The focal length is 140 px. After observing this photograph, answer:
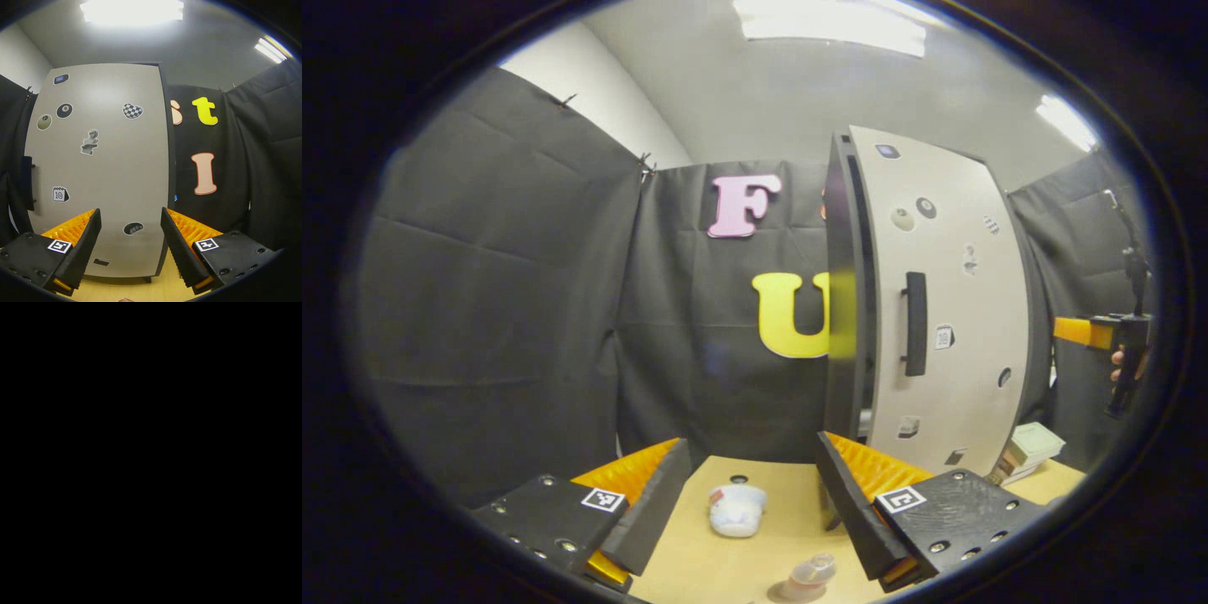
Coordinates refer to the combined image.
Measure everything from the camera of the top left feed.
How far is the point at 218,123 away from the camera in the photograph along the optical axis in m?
0.922

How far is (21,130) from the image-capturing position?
31.9cm

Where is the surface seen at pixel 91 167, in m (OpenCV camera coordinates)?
(-0.127, 0.041, 0.264)

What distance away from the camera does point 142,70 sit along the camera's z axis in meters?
0.341

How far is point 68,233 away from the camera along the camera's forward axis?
73mm

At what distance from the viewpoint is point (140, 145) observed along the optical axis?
0.298 meters

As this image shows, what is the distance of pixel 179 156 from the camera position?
894 millimetres

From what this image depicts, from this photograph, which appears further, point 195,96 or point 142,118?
point 195,96

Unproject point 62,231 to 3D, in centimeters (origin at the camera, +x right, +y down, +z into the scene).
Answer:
(-7.0, 7.7, 7.3)

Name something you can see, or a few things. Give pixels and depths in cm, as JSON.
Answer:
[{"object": "door", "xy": [103, 168], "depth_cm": 27.0}]

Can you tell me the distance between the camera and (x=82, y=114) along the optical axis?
0.280m

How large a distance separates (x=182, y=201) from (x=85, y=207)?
720mm

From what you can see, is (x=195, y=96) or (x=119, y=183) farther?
(x=195, y=96)

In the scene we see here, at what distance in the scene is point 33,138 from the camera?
0.812 ft

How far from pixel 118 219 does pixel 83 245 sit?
0.215 m

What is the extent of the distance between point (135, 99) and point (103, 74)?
13.6cm

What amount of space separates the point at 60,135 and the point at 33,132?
0.316 ft

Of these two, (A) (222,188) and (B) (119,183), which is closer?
(B) (119,183)
